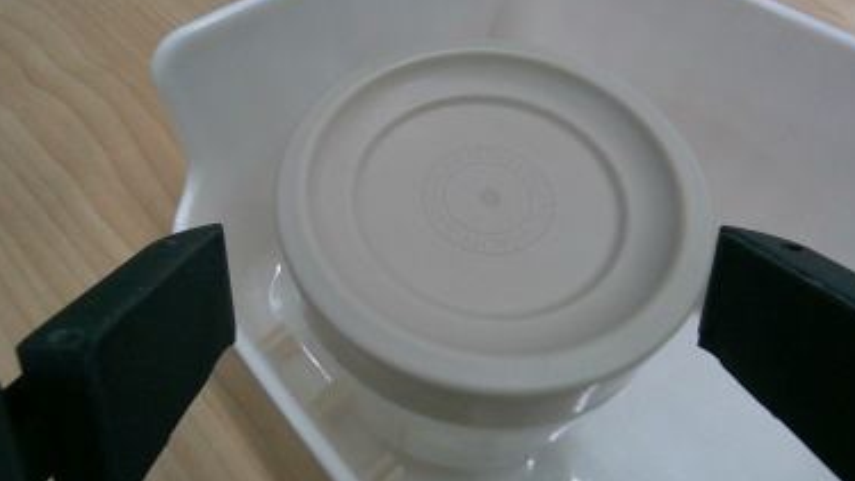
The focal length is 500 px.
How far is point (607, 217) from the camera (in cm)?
9.3
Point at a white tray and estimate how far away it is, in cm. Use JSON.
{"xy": [776, 92], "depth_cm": 13.1}
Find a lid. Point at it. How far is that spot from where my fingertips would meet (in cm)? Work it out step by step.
Where the fingertips would meet: at (460, 242), depth ~ 11.2 cm
Lid: at (493, 215), depth ~ 9.4 cm
Forward = object depth - fingertip depth = 9.4 - 11.2 = -1.8 cm
Right of the fingertips ~ 0.5 cm
Down from the fingertips ~ -0.6 cm
Distance = sqrt(forward**2 + right**2 + down**2) = sqrt((-1.8)**2 + 0.5**2 + (-0.6)**2) = 2.0 cm
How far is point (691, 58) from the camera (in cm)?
14.3
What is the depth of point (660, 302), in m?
0.08
